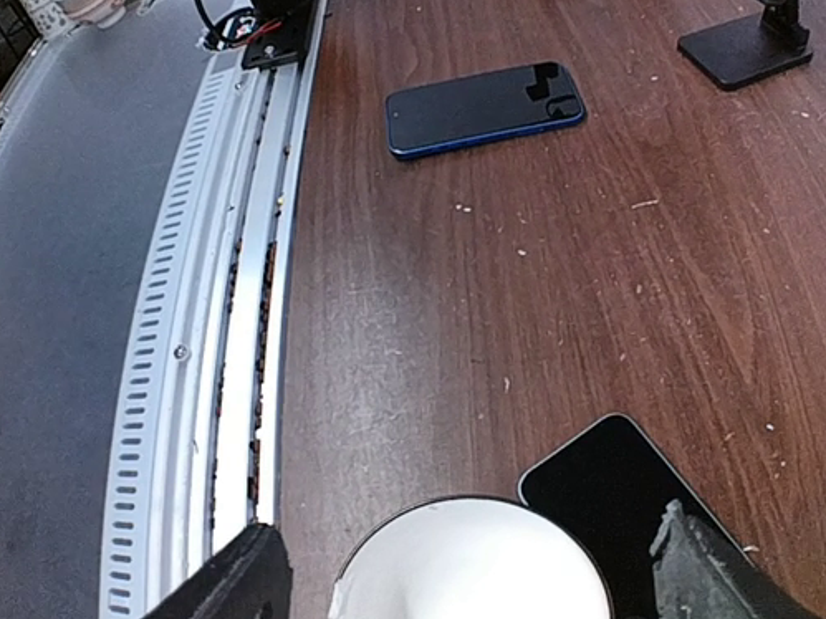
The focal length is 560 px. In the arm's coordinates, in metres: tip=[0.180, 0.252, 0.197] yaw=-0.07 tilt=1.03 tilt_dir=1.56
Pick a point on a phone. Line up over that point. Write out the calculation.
Phone: at (485, 108)
Going straight down, the gripper lands at: (509, 579)
Gap right in the image ≈ -0.004 m
Gap up in the image ≈ 0.324 m
Image right, in the arm's axes = (cos(yaw), sin(yaw)) = (cos(-0.07), sin(-0.07)) = (0.998, -0.070)
Image up, in the arm's axes = (-sin(yaw), cos(yaw)) = (0.070, 0.998)
Move = gap right · image right + gap up · image up = -0.004 · (0.998, -0.070) + 0.324 · (0.070, 0.998) = (0.019, 0.324) m
New position = tip + move = (0.180, 0.252) + (0.019, 0.324) = (0.199, 0.576) m
Distance to move = √(0.019² + 0.324²) = 0.325 m
Lined up to begin with (within 0.02 m)? 0.325 ≥ 0.02, so no
